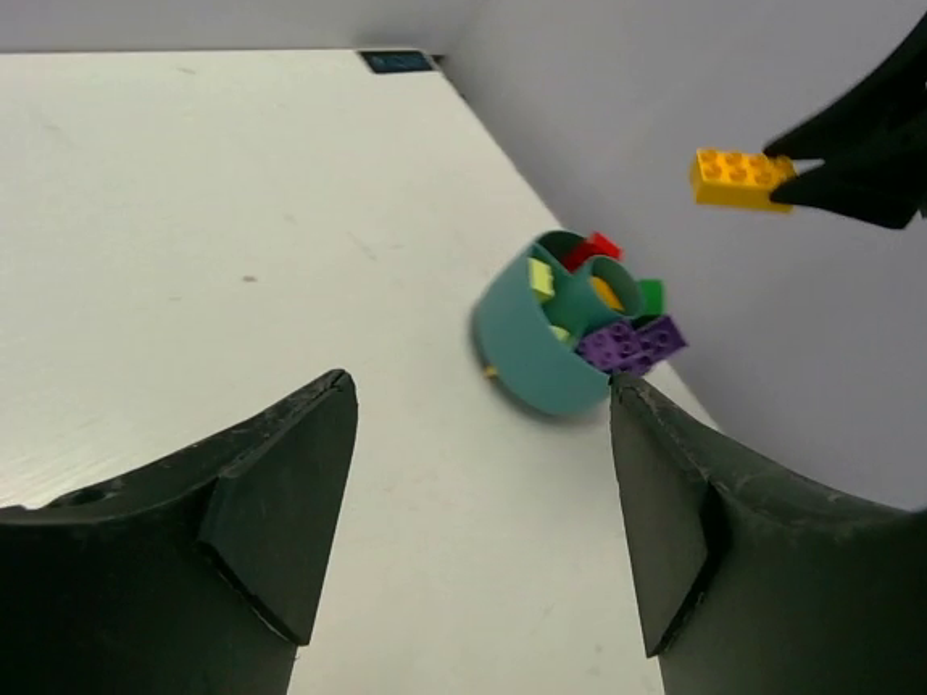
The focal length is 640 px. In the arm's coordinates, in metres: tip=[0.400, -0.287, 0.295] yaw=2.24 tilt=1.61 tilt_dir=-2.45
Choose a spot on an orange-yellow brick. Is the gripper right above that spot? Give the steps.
Orange-yellow brick: at (735, 179)
Spot straight below the gripper: (176, 644)
Gap right in the image ≈ 0.188 m
Gap up in the image ≈ 0.240 m
Image right, in the arm's axes = (cos(yaw), sin(yaw)) = (cos(2.24), sin(2.24)) = (-0.620, 0.784)
Image up, in the arm's axes = (-sin(yaw), cos(yaw)) = (-0.784, -0.620)
Move = gap right × image right + gap up × image up = 0.188 × (-0.620, 0.784) + 0.240 × (-0.784, -0.620) = (-0.305, -0.001) m
Goal = tip + move = (0.400, -0.287) + (-0.305, -0.001) = (0.095, -0.288) m
Distance to move = √((-0.305)² + (-0.001)²) = 0.305 m
Lined up (within 0.02 m)? 0.305 ≥ 0.02, so no
